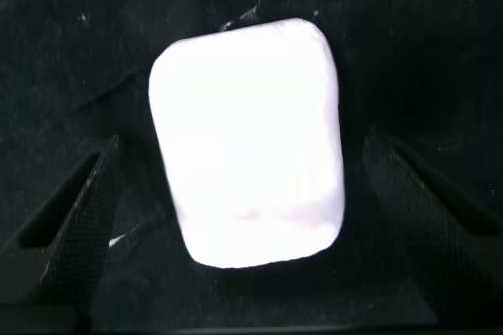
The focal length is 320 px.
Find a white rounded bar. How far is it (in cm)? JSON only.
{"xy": [249, 85], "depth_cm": 9.9}
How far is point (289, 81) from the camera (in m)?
0.10
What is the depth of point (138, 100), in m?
0.12
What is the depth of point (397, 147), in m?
0.10
